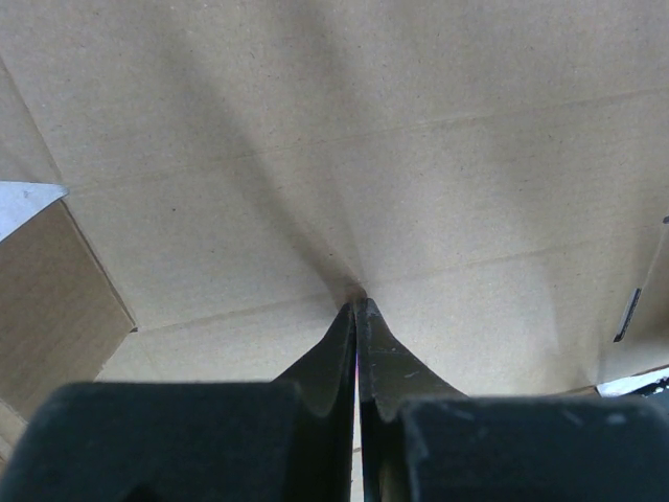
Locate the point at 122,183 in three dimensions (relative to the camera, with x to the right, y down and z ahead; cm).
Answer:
(-5.1, -1.6, 11.3)

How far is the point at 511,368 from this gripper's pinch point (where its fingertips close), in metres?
0.080

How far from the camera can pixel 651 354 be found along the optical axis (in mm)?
193

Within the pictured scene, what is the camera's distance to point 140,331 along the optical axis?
0.460ft

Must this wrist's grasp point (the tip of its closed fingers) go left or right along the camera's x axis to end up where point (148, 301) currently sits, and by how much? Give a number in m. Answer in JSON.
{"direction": "left", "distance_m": 0.062}

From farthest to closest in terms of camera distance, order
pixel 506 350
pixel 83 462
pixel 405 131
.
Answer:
pixel 506 350 → pixel 405 131 → pixel 83 462

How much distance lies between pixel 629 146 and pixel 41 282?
6.64 inches

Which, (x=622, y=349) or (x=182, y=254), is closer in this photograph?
(x=182, y=254)

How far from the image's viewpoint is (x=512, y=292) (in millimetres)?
158

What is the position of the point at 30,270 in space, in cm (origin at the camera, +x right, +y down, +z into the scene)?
(-7.5, 0.5, 11.5)

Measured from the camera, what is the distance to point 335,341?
0.352 ft

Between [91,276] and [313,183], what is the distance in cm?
6.6

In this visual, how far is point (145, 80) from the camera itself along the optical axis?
9.9 cm

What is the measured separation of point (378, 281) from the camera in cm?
14.5

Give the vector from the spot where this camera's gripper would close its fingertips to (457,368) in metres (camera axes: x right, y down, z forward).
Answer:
(0.041, 0.028, 0.029)

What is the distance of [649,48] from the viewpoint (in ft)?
0.373

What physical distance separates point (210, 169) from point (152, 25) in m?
0.034

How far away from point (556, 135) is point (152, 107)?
0.349 feet

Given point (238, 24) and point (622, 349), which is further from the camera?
point (622, 349)

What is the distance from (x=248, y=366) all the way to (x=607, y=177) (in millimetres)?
132

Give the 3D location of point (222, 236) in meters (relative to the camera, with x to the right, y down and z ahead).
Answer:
(-0.031, -0.004, 0.126)

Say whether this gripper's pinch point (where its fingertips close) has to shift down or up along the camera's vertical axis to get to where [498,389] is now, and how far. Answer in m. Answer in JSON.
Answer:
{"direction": "down", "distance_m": 0.040}

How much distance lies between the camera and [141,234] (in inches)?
4.78

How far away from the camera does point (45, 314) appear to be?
12.1 centimetres

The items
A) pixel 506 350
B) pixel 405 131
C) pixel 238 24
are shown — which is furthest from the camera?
pixel 506 350

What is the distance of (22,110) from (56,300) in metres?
0.049

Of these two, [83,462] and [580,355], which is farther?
[580,355]
